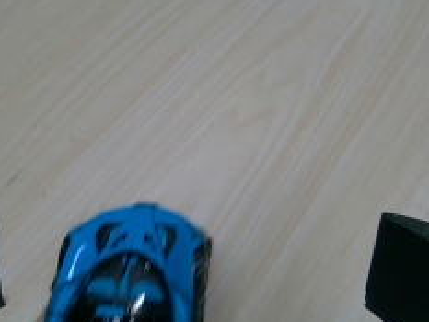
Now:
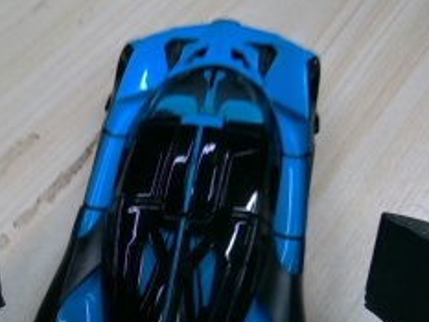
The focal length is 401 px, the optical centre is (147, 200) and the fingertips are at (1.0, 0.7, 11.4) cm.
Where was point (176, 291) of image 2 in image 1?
out of view
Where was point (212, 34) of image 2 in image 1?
[133, 218]
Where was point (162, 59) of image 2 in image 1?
[94, 244]
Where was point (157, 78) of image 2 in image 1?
[89, 262]
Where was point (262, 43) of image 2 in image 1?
[169, 225]
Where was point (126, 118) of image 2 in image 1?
[64, 299]
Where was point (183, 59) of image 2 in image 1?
[109, 243]
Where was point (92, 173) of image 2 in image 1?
out of view
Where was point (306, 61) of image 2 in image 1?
[194, 249]
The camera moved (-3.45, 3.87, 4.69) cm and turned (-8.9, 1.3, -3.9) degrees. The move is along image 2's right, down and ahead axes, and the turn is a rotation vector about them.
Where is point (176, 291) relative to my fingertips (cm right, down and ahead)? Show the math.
Match in image 1: out of view, so can't triangulate
Depth by eye ≈ 9.6 cm
Right of the camera = (x - centre x) · depth / focal length = (176 - 147) · 9.6 / 401 = 0.7 cm
Down from the camera = (y - centre y) · depth / focal length = (291 - 200) · 9.6 / 401 = 2.2 cm
From the fingertips = (right, down, depth) - fingertips = (0.7, 2.2, 9.6) - (1.0, 0.7, 11.4) = (-0.3, 1.5, -1.8) cm
If I closed now, would that point be between the fingertips? yes
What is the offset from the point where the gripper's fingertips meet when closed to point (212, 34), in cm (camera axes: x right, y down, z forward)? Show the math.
Match in image 1: (133, 218)
Lens distortion: small
Without the rotation = (133, 218) rotated by (8.9, -1.3, 3.9) degrees = (125, 154)
Shift in y = 154 - 34 = 120 px
Pixels from centre = 154 - 200 = -46 px
Depth = (focal length · move down - pixels from centre · move ahead) / shift = (401 · 3.87 - (-46) · 4.69) / 120 = (1551.87 - (-215.74)) / 120 = 1767.61 / 120 = 14.7 cm
Right of the camera = (x - centre x) · depth / focal length = (212 - 147) · 14.7 / 401 = 2.4 cm
Down from the camera = (y - centre y) · depth / focal length = (34 - 200) · 14.7 / 401 = -6.1 cm
From the fingertips = (right, down, depth) - fingertips = (2.4, -6.1, 14.7) - (1.0, 0.7, 11.4) = (1.4, -6.8, 3.3) cm
If I closed now, would that point be between the fingertips? no
